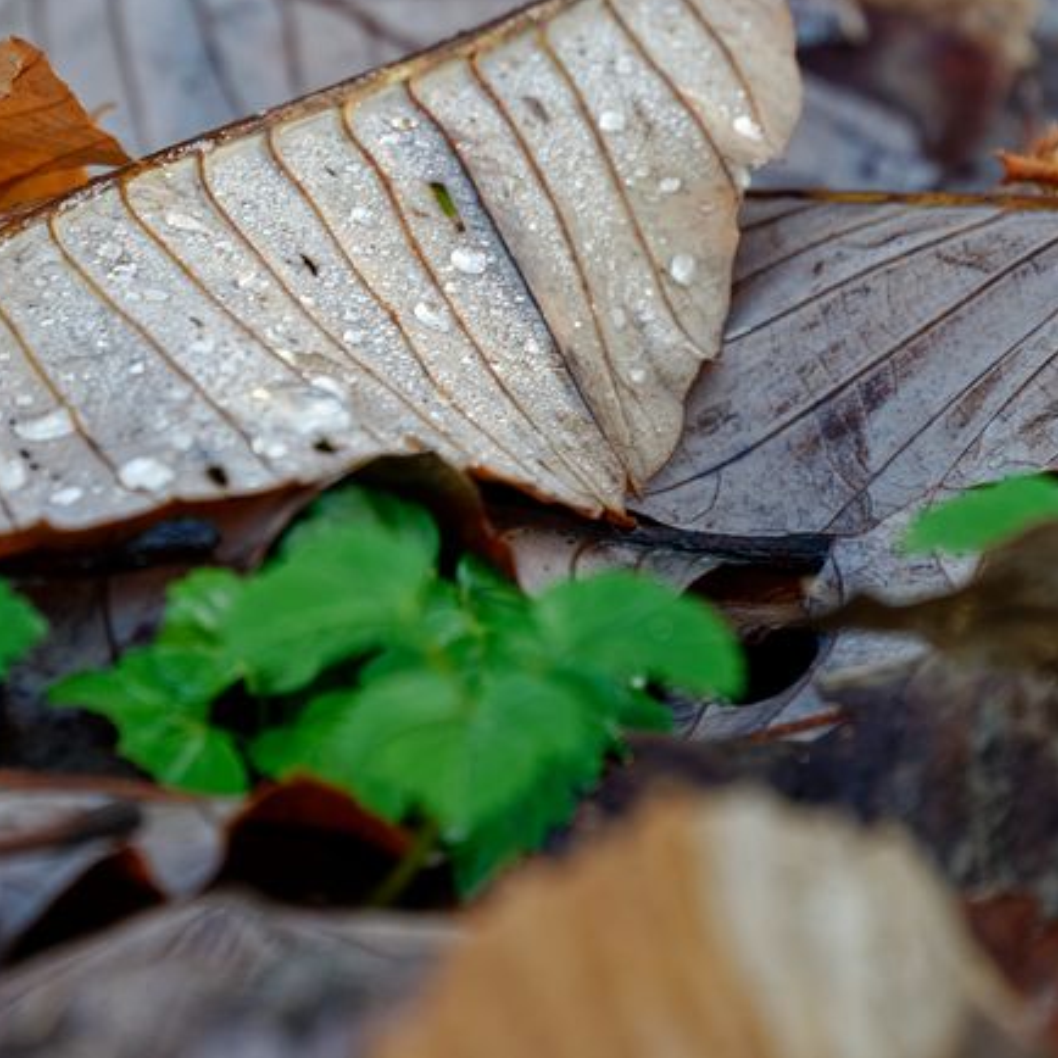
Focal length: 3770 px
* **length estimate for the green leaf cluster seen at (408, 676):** 4.3 cm.
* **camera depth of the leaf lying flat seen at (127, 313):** 27.1 cm.
